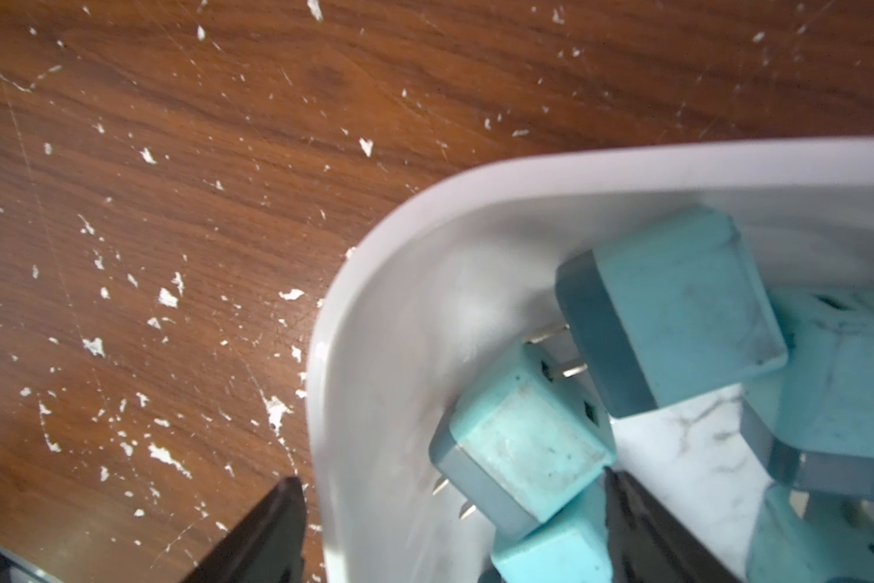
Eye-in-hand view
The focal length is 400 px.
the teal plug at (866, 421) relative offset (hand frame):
Right: 10.2 centimetres; up: 1.7 centimetres; forward: 0.8 centimetres
